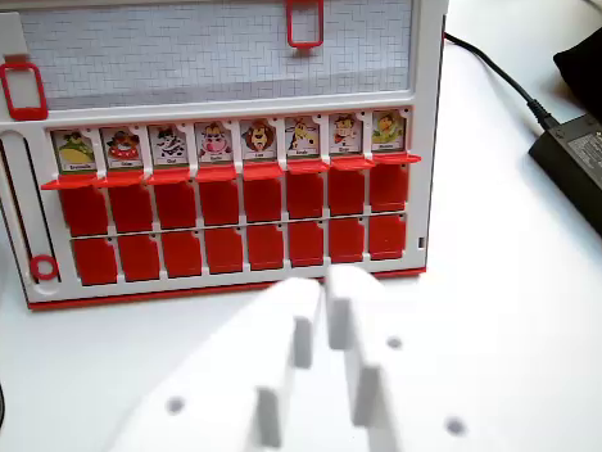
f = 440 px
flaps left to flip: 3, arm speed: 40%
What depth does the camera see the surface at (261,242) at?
About 33.1 cm

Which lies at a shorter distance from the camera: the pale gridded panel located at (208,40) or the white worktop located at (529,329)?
The pale gridded panel

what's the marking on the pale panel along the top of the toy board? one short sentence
It has a fine grid-like pattern of thin lines.

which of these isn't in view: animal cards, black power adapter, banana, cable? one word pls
Banana

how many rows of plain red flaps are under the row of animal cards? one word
Two

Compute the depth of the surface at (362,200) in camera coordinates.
About 33.2 cm

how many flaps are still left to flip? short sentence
There are 3 flaps left to flip.

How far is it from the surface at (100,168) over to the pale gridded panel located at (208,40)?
About 11.2 cm

